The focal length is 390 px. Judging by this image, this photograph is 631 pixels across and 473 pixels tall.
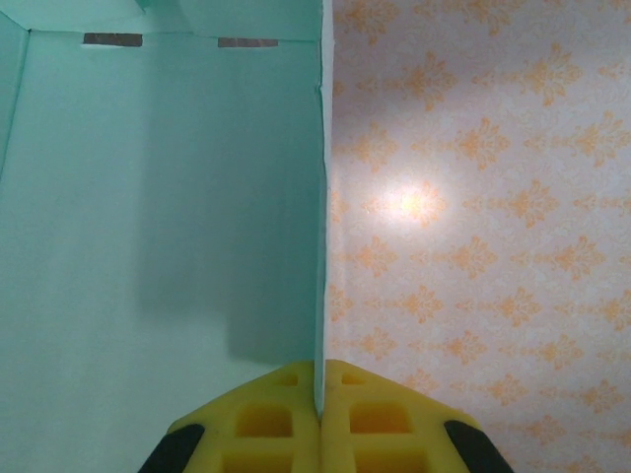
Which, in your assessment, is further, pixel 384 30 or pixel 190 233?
pixel 384 30

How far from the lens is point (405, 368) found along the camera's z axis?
576mm

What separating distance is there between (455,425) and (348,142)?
421mm

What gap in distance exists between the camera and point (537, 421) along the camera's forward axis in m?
0.57

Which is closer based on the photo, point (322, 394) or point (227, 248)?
point (322, 394)

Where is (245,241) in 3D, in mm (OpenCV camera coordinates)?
(-22, 3, 114)

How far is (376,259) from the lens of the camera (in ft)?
1.69

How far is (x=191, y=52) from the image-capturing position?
126mm

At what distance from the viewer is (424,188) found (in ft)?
1.54

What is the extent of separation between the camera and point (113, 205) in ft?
0.38

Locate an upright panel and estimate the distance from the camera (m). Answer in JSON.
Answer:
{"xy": [159, 197], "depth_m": 0.117}

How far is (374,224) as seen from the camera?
0.50 metres

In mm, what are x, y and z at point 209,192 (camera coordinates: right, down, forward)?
(-33, -12, 117)

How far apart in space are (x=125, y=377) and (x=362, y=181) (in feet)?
1.30

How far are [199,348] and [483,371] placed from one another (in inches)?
21.58

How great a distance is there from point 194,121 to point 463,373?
0.56 meters

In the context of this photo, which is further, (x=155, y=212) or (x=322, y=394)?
(x=155, y=212)

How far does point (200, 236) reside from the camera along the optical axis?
0.12 meters
